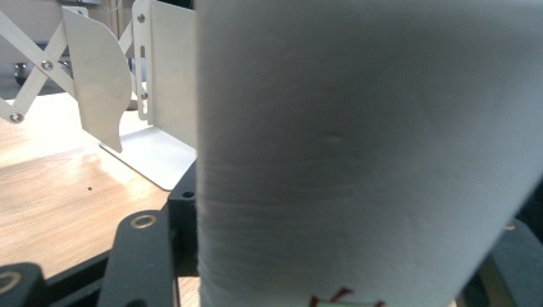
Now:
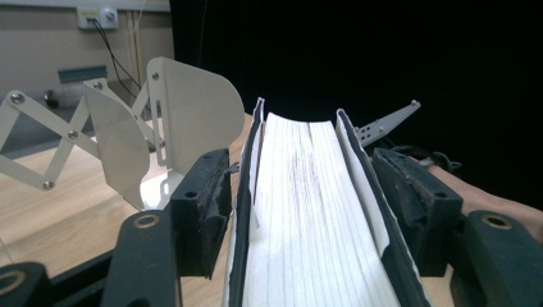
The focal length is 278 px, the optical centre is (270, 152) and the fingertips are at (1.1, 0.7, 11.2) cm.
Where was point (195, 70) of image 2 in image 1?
[185, 14]
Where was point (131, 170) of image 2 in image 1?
[111, 118]
